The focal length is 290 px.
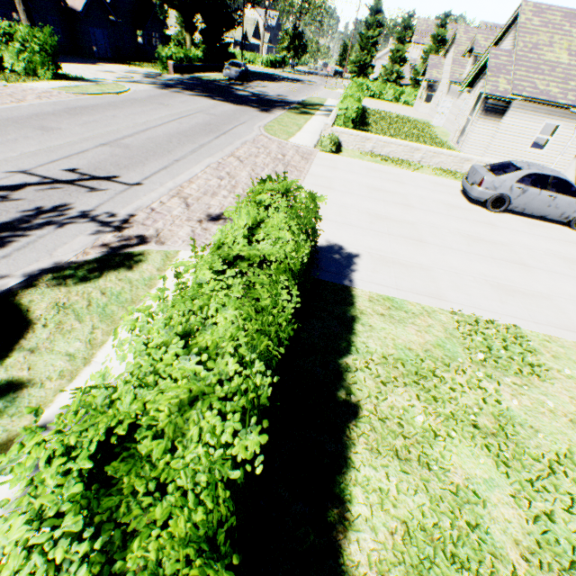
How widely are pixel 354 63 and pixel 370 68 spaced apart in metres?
3.97

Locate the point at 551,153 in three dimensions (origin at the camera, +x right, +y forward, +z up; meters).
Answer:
(16.07, 17.58, 8.21)

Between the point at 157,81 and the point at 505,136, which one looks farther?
the point at 157,81

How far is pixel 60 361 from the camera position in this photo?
3.61 m

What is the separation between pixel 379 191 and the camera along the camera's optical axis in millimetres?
10609

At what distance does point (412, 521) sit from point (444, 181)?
1361 cm

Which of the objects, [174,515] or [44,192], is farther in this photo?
[44,192]

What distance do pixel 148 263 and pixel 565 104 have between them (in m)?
23.0

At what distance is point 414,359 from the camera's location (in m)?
4.64

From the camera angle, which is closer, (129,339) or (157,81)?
(129,339)

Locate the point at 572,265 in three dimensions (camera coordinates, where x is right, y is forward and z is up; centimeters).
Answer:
(814, 823, 66)

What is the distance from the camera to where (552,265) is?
803 centimetres

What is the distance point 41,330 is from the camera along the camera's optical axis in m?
3.90

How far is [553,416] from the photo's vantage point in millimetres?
4211

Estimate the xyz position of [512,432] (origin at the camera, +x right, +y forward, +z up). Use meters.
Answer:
(3.05, 3.91, -1.96)

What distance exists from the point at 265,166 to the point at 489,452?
10.2 metres

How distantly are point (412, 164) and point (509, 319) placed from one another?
11.3m

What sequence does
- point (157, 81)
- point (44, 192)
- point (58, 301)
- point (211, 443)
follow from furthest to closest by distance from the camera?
1. point (157, 81)
2. point (44, 192)
3. point (58, 301)
4. point (211, 443)

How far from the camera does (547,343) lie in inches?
215

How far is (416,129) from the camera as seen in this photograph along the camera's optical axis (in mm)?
23312

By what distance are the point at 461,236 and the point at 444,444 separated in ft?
22.6

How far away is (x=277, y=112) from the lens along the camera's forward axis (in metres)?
20.2

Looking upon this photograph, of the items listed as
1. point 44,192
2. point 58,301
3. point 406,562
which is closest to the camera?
point 406,562
